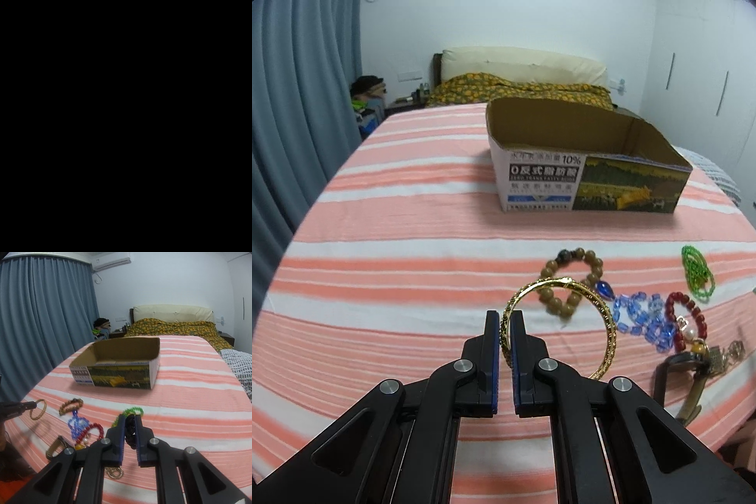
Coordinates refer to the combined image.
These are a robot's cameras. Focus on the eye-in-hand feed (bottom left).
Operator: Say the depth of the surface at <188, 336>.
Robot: 0.690 m.
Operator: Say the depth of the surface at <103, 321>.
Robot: 2.465 m.
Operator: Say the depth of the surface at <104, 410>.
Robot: 0.289 m.
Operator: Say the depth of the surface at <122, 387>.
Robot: 0.351 m.
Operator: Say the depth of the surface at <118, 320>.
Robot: 2.518 m.
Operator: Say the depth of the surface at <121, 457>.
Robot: 0.062 m.
